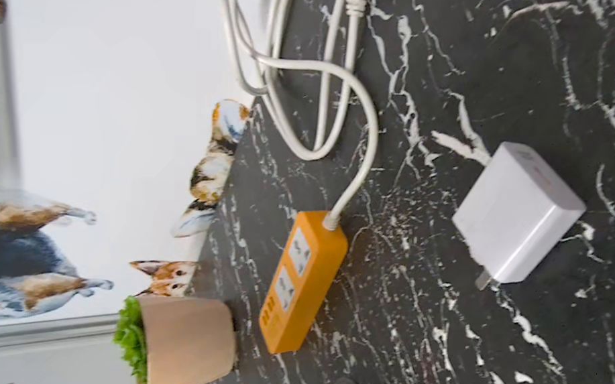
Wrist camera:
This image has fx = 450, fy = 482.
How far does the camera sit from the spot at pixel (504,249), in inches?
8.7 in
How far does the camera sit from the spot at pixel (204,12), in inches?
21.6 in
How far does the camera sit from the spot at pixel (97,285), in inches?
33.9 in
How far does the camera sit from the spot at pixel (65,309), in inches?
34.9 in
How far does the camera sit from the spot at pixel (390,167), in inches?
14.0 in
